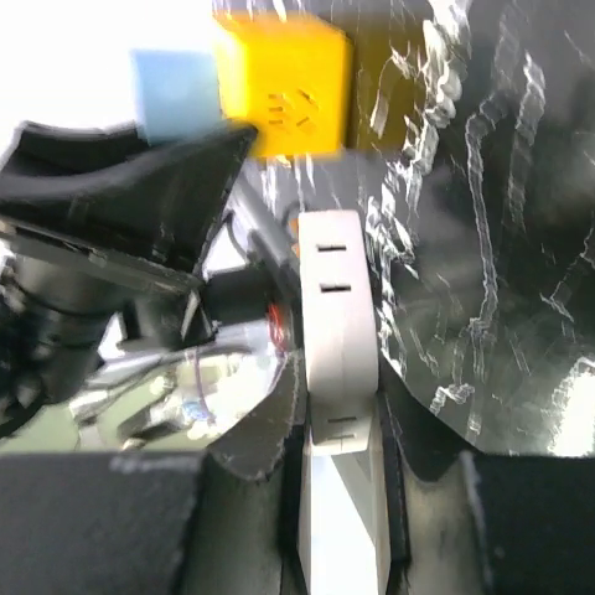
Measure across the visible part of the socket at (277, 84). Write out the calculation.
Actual size ~ 6.1 cm
Edge pixels: (220, 84), (348, 84)
Size in the image = 348 - 220 = 128 px
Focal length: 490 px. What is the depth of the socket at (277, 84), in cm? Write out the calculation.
Distance from the camera = focal length * actual size / size in the image = 490 * 6.1 / 128 = 23.4 cm
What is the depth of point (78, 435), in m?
0.842
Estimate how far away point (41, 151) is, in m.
0.264
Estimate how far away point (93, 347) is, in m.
0.289
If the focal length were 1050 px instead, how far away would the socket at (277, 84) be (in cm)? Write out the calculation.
Distance from the camera = focal length * actual size / size in the image = 1050 * 6.1 / 128 = 50.0 cm
